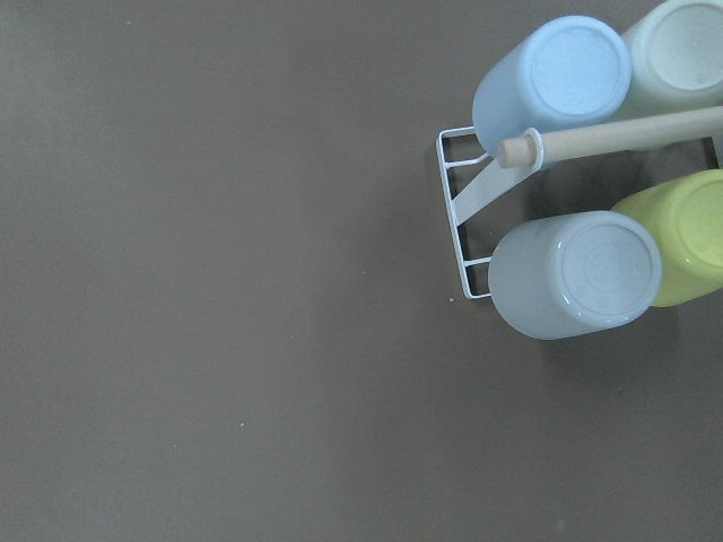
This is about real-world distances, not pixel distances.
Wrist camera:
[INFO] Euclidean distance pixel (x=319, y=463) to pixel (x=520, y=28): 379 millimeters
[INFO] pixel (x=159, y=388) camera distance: 392 millimeters
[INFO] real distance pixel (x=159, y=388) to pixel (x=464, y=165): 290 millimeters
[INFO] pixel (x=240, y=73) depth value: 415 millimeters
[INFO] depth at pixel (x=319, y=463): 392 millimeters
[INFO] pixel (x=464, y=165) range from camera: 416 millimeters
